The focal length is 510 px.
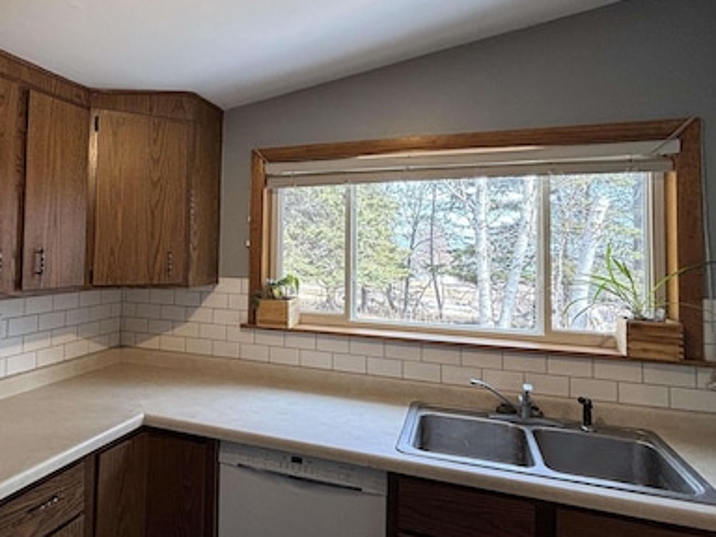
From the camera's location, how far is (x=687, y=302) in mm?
2084

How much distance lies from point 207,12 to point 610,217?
1.73 metres

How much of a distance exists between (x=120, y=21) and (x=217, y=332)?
1.51 m

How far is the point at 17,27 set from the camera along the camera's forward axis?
4.63 feet

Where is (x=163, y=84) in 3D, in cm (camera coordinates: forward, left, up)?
(205, 85, 80)

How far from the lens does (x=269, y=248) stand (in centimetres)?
251

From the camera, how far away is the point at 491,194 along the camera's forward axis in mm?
2308

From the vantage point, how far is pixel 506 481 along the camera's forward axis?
1.56 m

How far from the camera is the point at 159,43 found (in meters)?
1.69

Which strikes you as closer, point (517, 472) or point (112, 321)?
point (517, 472)

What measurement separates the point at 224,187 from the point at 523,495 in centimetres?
179

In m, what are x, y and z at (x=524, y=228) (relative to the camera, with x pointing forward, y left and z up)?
(2.28, -0.68, 0.18)

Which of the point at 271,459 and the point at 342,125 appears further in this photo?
the point at 342,125

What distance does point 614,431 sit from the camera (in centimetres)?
205

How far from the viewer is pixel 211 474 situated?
5.94ft

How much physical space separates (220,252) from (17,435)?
121 cm

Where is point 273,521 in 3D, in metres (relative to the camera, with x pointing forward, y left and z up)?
(1.77, 0.30, -0.85)

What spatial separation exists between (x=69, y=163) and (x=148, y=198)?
356mm

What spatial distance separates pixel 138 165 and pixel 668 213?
214cm

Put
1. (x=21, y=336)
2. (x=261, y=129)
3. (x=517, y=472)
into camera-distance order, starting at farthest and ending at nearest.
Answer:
1. (x=261, y=129)
2. (x=21, y=336)
3. (x=517, y=472)

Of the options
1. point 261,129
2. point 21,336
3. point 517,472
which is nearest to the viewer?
point 517,472

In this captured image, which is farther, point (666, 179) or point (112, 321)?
point (112, 321)

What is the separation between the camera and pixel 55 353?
7.12ft
